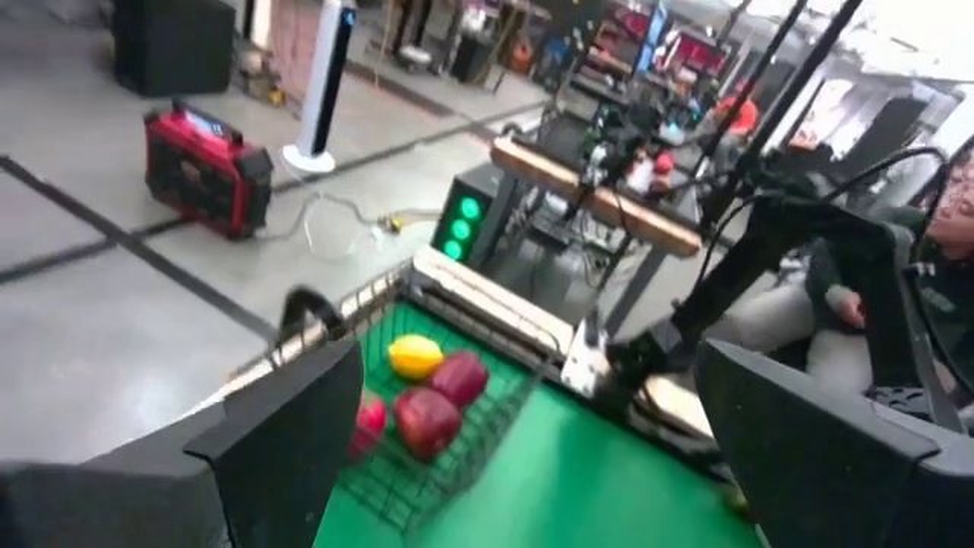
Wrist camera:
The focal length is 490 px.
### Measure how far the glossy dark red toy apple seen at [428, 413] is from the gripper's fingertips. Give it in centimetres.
About 44.4 cm straight-line.

